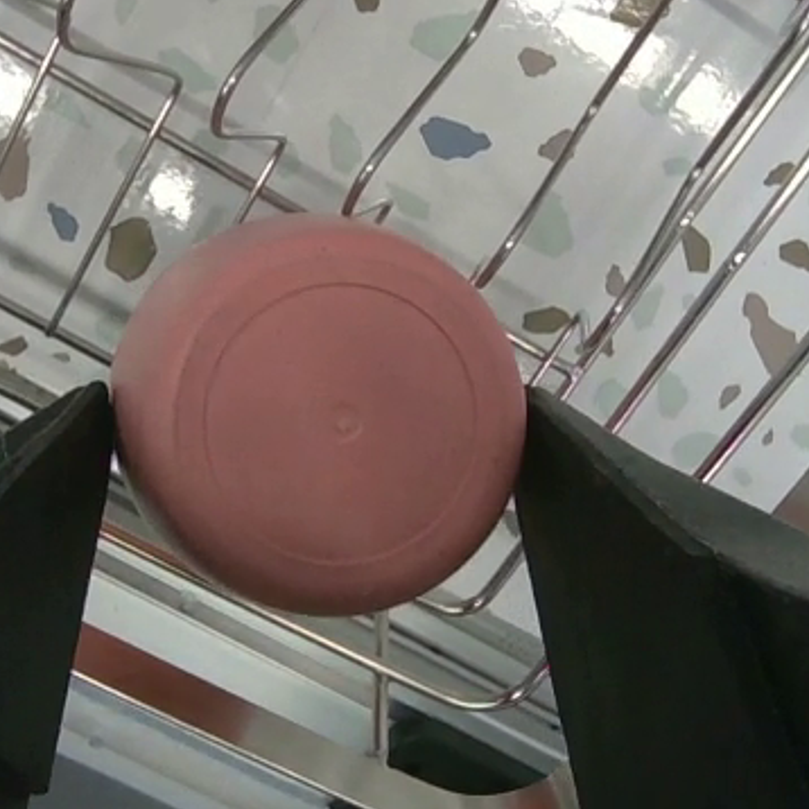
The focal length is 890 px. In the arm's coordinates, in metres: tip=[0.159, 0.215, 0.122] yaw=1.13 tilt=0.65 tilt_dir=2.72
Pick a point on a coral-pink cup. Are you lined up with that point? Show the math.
Coral-pink cup: at (322, 392)
Spot straight below the gripper: (308, 409)
Gap right in the image ≈ 0.002 m
Gap up in the image ≈ 0.012 m
Image right, in the arm's axes = (cos(yaw), sin(yaw)) = (cos(1.13), sin(1.13)) = (0.427, 0.904)
Image up, in the arm's axes = (-sin(yaw), cos(yaw)) = (-0.904, 0.427)
Move = gap right × image right + gap up × image up = 0.002 × (0.427, 0.904) + 0.012 × (-0.904, 0.427) = (-0.010, 0.007) m
Target = tip + move = (0.159, 0.215) + (-0.010, 0.007) = (0.149, 0.222) m
Distance to move = √((-0.010)² + 0.007²) = 0.012 m
Lined up (within 0.02 m)? 0.012 < 0.02, so yes
